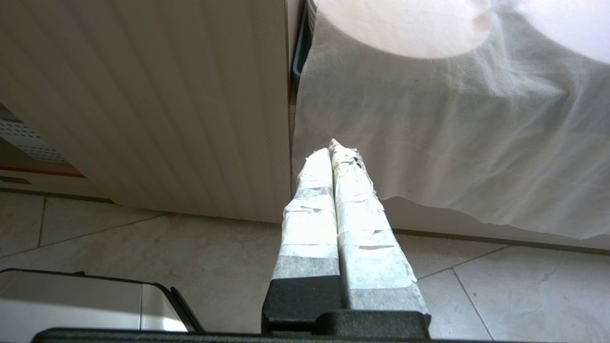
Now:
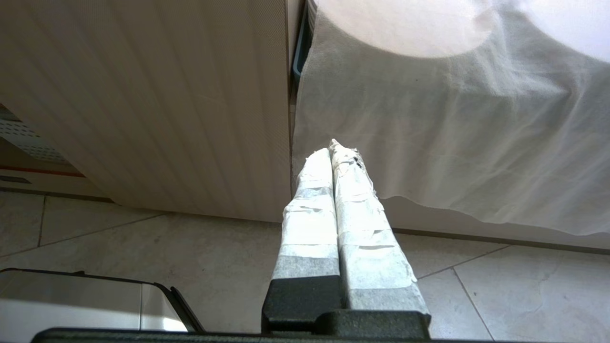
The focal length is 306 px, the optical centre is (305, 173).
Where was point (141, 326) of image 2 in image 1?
[141, 326]
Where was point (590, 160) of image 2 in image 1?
[589, 160]
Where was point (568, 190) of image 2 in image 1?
[567, 191]
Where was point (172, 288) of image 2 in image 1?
[172, 289]
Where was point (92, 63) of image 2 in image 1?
[92, 64]
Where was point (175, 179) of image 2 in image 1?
[175, 180]
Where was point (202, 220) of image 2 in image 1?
[202, 220]
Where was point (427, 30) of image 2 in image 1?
[426, 31]
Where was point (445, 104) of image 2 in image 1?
[444, 104]
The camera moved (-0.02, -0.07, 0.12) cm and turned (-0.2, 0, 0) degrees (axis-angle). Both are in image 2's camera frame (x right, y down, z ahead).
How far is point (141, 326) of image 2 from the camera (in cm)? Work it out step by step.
Match in image 1: (141, 326)
Lens distortion: small
Corrected for the turn = (141, 326) rotated by (0.2, 0, 0) degrees = (141, 325)
Shift in y = 325 - 326 = -1 px, too small to triangulate
Estimated depth: about 39.1 cm
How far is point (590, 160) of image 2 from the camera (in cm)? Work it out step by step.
Match in image 1: (589, 160)
Lens distortion: too large to triangulate
Estimated depth: about 40.8 cm
